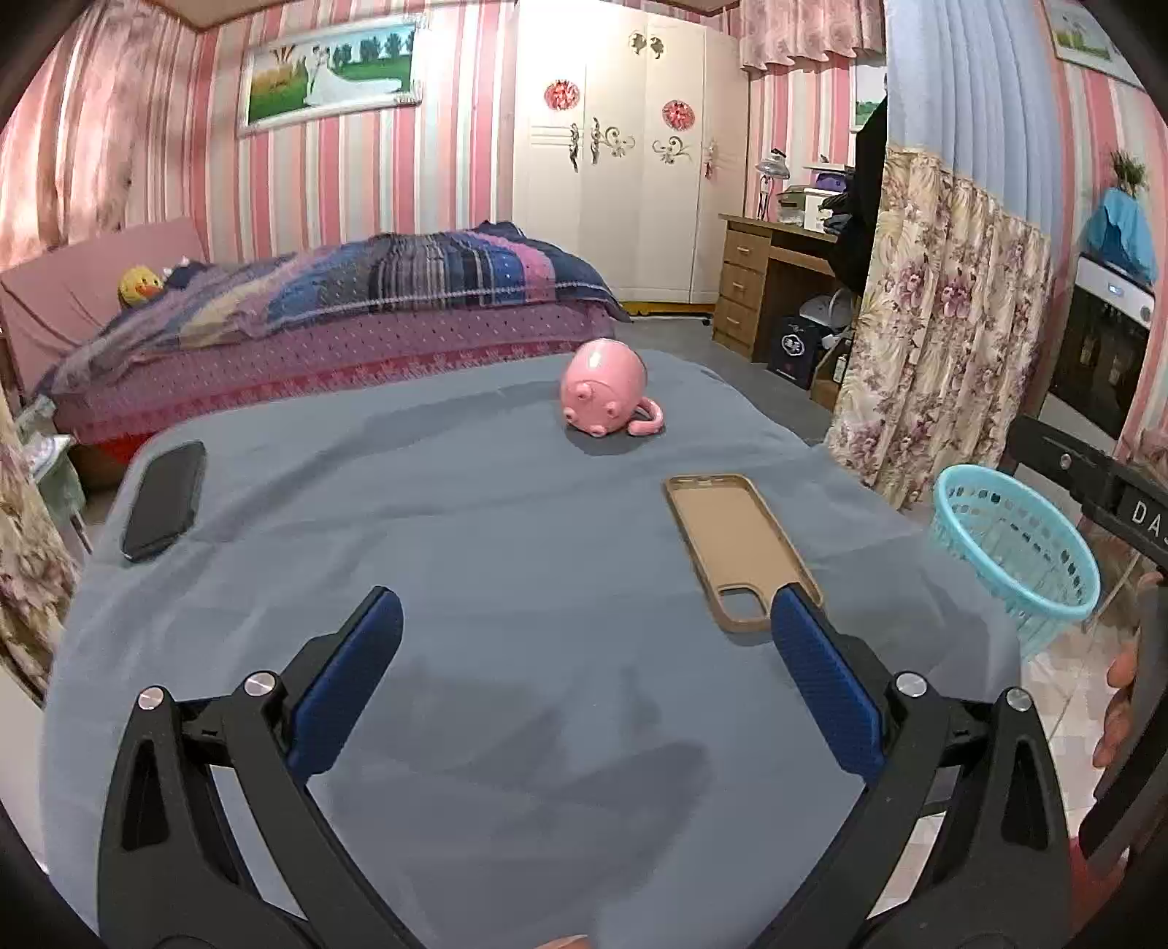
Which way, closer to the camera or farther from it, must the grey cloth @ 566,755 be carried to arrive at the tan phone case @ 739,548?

Farther.

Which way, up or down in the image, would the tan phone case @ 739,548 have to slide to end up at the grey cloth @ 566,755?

Down.

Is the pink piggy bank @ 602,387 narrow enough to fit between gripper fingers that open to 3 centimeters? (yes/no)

No.

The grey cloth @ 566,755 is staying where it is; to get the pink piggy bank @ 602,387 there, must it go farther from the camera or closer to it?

Closer.

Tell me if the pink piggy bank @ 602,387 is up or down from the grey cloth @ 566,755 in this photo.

Up.

